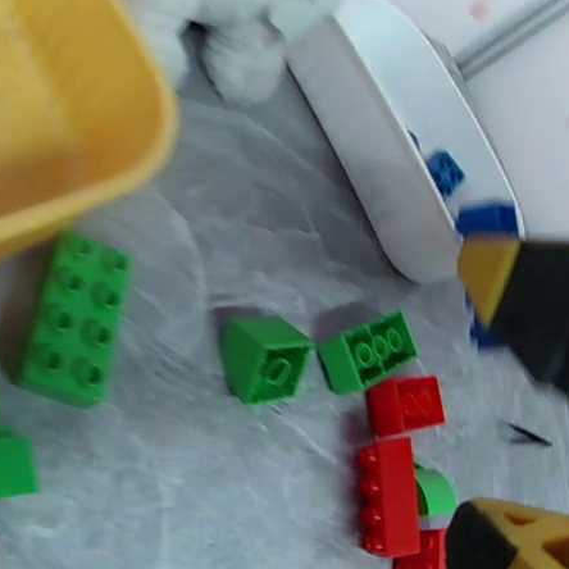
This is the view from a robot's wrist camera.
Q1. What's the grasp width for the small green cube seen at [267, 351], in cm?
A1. 4.0

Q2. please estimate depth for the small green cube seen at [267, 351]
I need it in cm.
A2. 23.2

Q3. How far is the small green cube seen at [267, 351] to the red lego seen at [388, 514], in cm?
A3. 10.9

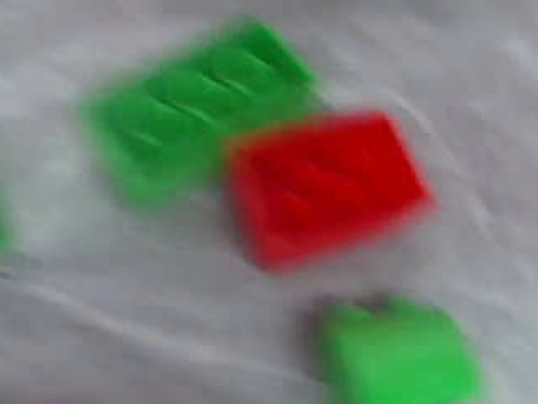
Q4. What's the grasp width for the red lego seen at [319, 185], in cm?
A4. 3.6

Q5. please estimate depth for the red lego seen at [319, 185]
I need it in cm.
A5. 18.6

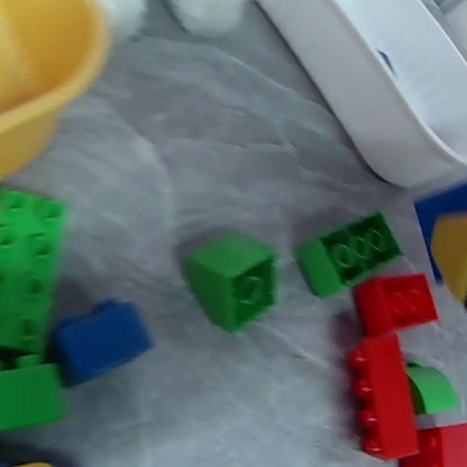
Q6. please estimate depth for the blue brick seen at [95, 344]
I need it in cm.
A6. 15.5

